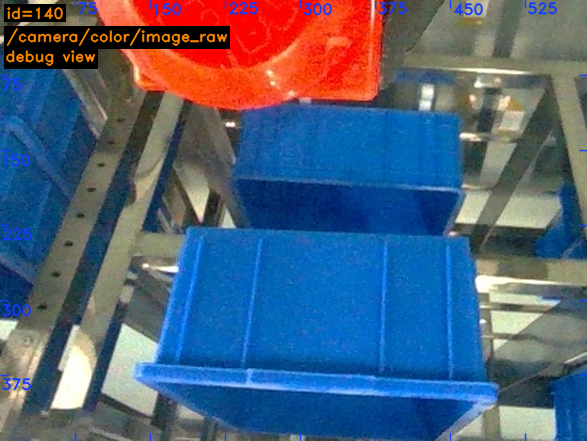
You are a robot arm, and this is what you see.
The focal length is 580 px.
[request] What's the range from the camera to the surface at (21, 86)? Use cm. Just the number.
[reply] 93.5
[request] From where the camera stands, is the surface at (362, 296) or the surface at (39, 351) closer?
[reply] surface at (362, 296)
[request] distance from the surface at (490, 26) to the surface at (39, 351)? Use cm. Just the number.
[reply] 106.0
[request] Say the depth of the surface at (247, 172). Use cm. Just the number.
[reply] 106.4
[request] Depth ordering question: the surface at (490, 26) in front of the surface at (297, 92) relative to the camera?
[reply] nope
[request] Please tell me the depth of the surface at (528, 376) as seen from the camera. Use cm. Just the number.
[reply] 107.8
